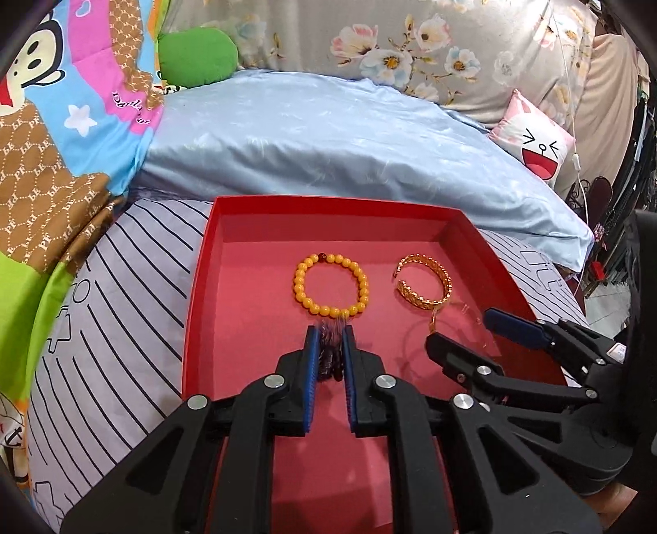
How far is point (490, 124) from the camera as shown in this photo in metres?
0.862

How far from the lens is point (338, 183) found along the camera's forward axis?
1.117 feet

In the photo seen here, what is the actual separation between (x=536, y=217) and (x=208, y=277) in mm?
604

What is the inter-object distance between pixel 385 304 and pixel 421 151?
32.5 centimetres

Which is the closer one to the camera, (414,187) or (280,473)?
(280,473)

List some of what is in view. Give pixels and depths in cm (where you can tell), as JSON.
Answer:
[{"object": "red tray", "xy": [197, 296], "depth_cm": 12.6}, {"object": "dark beaded bracelet", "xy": [329, 353]}, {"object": "yellow bead bracelet", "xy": [331, 284]}]

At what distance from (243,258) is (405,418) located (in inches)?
7.07

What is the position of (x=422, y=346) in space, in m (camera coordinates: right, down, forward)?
(0.071, 0.060, 0.177)

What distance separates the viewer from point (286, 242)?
0.223 meters

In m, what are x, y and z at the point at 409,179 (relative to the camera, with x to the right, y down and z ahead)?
(0.118, -0.128, 0.342)

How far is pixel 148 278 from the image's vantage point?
17.3cm

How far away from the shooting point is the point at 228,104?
16.38 inches

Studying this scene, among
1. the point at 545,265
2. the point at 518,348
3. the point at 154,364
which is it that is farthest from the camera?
the point at 545,265

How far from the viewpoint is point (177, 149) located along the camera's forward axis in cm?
27.3

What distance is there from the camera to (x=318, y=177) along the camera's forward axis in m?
0.332

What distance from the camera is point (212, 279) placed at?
0.541 ft

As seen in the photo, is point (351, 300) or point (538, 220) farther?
point (538, 220)

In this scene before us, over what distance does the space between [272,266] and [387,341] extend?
10.8cm
